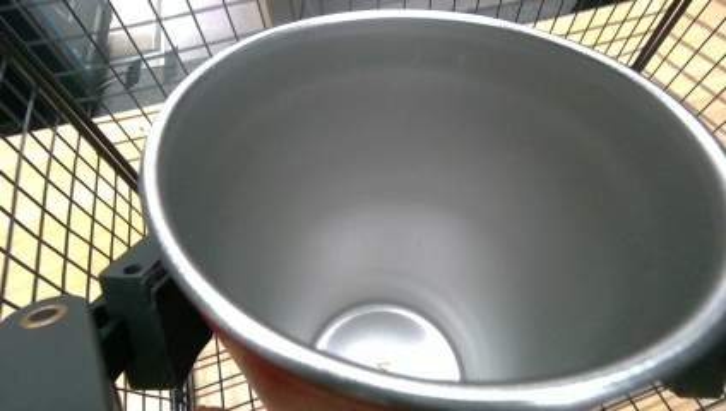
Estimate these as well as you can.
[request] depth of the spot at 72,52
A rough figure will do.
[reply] The range from the camera to the spot at 72,52 is 109 cm.
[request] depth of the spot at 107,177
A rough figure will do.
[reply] The range from the camera to the spot at 107,177 is 25 cm.
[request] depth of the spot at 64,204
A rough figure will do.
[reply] The range from the camera to the spot at 64,204 is 24 cm.
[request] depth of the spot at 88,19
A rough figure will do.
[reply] The range from the camera to the spot at 88,19 is 129 cm.
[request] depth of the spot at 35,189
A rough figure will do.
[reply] The range from the camera to the spot at 35,189 is 25 cm.
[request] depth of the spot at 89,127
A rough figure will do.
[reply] The range from the camera to the spot at 89,127 is 16 cm.
